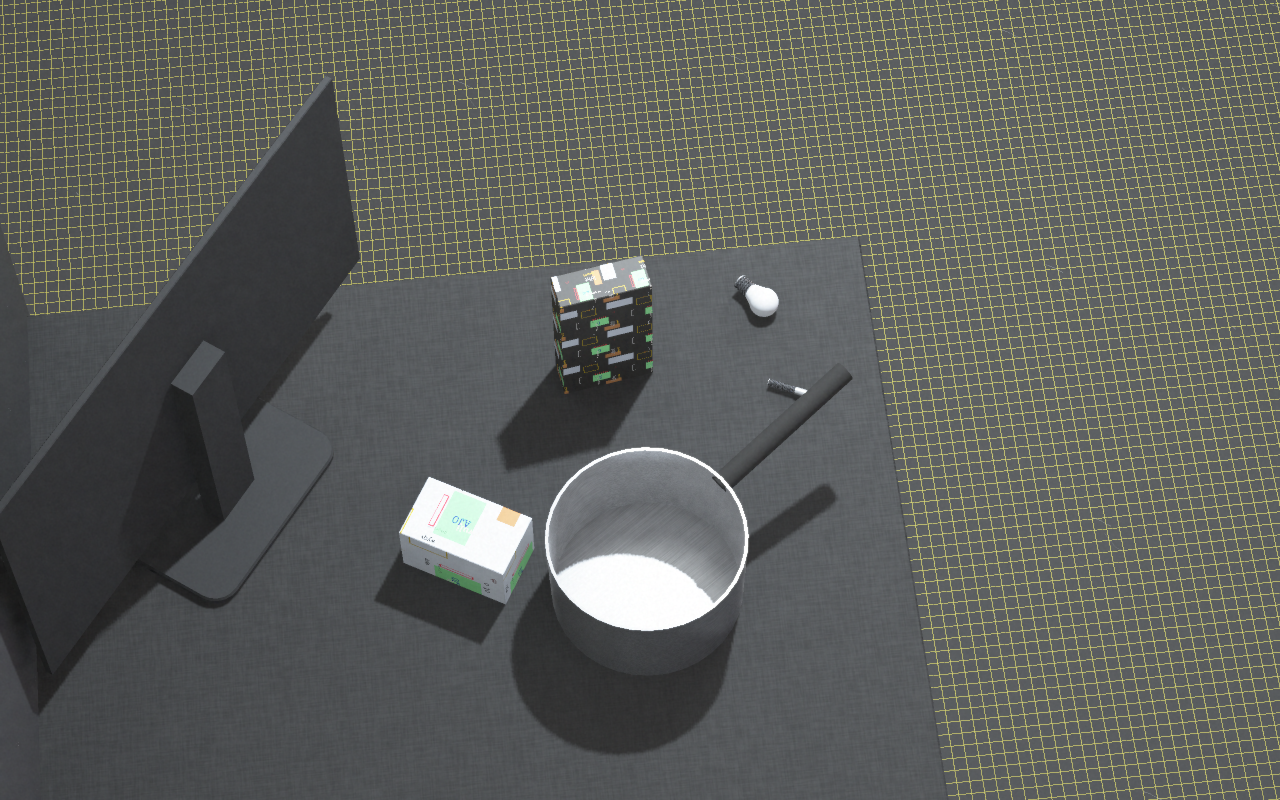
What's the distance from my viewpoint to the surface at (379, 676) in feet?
11.5 ft

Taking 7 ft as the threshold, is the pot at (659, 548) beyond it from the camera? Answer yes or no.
yes

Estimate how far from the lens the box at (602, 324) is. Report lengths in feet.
11.6 ft

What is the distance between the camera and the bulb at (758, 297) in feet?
12.1 ft

